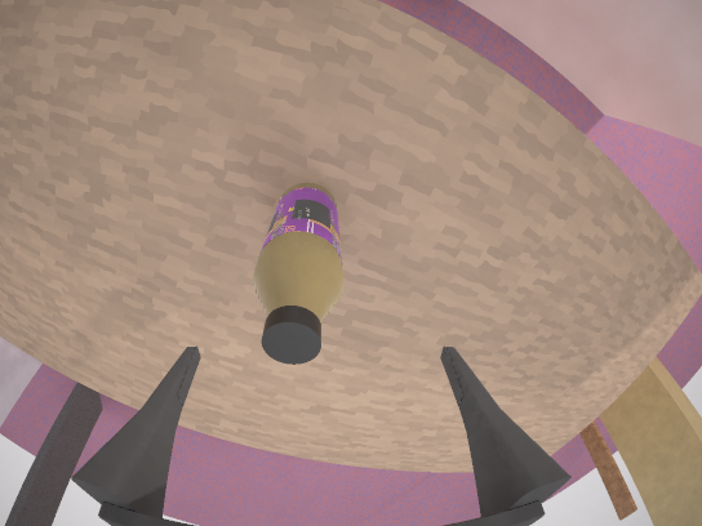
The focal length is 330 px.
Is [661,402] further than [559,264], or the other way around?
[661,402]

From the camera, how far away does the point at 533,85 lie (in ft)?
2.667

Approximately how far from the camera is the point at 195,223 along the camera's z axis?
0.308m

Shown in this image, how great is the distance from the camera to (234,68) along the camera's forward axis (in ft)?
0.779

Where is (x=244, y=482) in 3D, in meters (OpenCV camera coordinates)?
(-0.749, 1.636, 2.000)

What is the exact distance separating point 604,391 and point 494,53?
0.920 metres

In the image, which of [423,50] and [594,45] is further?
[594,45]

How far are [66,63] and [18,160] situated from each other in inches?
5.68

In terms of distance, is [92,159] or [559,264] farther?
[559,264]

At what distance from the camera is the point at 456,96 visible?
0.863ft

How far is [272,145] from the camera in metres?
0.276

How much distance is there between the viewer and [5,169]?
243 mm

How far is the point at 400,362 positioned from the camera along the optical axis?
1.406 ft

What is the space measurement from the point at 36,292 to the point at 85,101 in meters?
0.313

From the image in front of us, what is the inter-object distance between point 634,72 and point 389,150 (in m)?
0.729

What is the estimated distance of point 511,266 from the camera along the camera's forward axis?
0.362 meters

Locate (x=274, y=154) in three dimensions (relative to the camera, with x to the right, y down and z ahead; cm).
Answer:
(-6.8, -9.7, 28.0)
